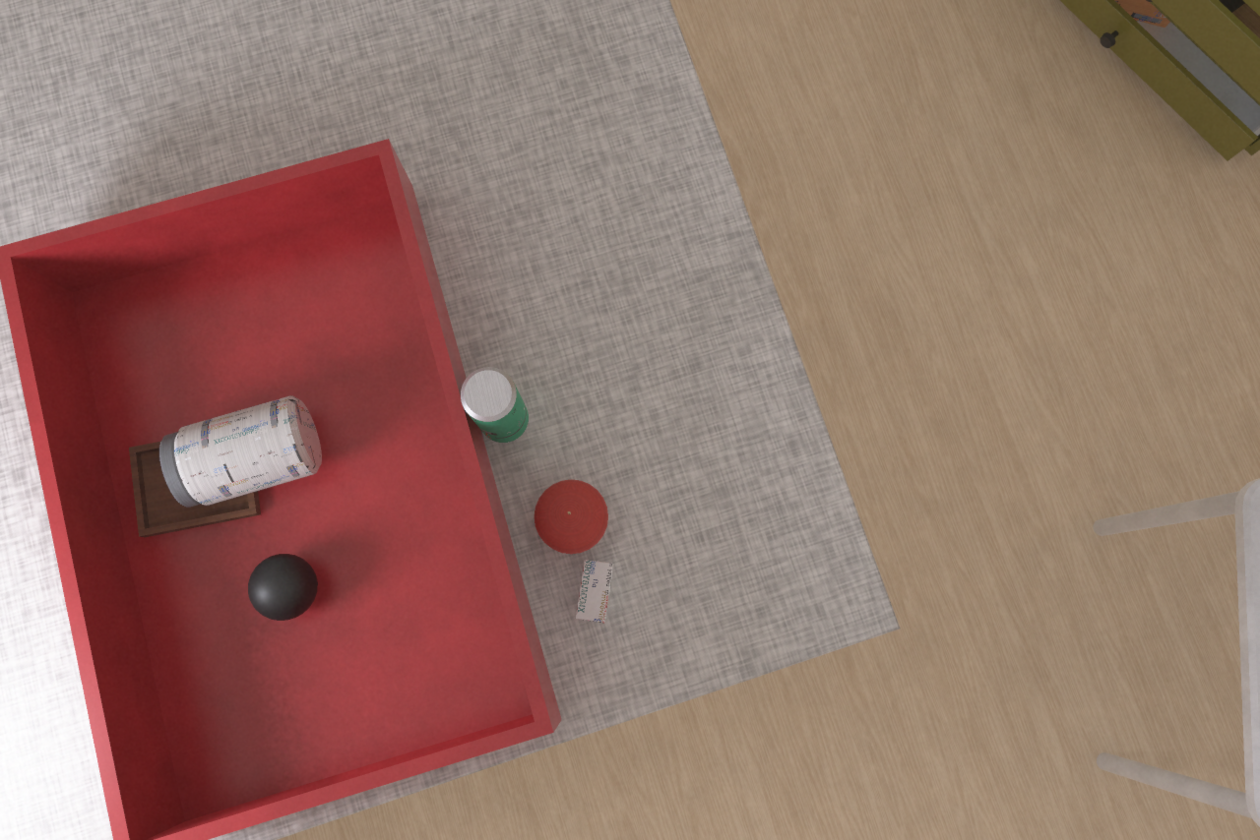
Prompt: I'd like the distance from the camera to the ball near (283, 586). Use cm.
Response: 103.5 cm

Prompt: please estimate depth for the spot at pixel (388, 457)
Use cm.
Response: 112.4 cm

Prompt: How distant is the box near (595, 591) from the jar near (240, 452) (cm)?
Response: 37.6 cm

